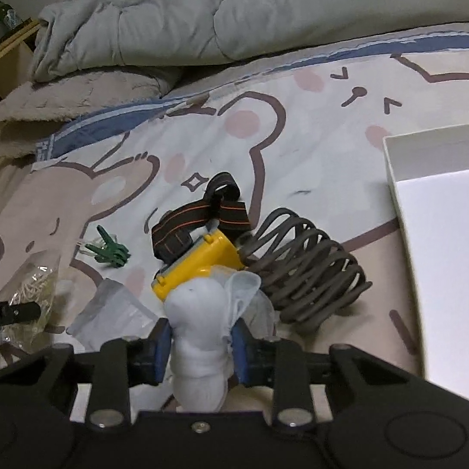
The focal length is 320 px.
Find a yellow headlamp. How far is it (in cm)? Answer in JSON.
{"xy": [198, 262], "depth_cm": 25.4}
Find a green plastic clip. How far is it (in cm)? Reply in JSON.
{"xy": [109, 251], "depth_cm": 35.4}
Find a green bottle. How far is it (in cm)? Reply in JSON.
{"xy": [1, 11], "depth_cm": 80.7}
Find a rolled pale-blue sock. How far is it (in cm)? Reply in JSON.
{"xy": [207, 335], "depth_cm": 12.9}
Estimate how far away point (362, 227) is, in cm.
24.3
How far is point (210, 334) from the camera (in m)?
0.129
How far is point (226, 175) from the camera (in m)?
0.313
